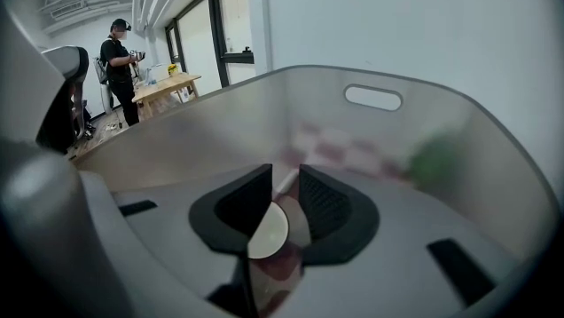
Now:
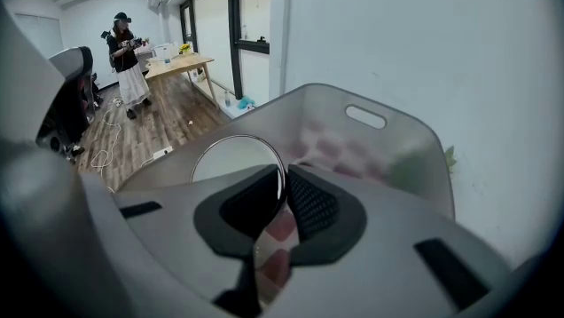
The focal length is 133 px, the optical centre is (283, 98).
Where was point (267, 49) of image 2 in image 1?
[252, 58]
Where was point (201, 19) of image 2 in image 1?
[187, 39]
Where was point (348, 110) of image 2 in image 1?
[348, 93]
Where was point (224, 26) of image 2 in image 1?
[209, 42]
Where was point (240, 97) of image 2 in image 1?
hidden
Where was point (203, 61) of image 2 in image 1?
[190, 79]
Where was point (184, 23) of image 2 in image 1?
[171, 45]
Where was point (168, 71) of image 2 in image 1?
[156, 92]
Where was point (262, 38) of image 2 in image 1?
[246, 48]
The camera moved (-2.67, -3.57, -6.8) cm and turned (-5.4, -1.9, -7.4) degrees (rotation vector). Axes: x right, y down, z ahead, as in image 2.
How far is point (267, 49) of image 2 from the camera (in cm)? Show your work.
Match in image 1: (252, 58)
Lens distortion: small
With the camera's turn undone = (252, 58) rotated by (5.4, 1.9, 7.4) degrees = (262, 41)
Parallax in y = 41 − 49 = -8 px, too small to triangulate
Depth ≈ 118.5 cm
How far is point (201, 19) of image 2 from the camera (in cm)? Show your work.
Match in image 1: (187, 39)
Lens distortion: too large to triangulate
Depth ≈ 180.8 cm
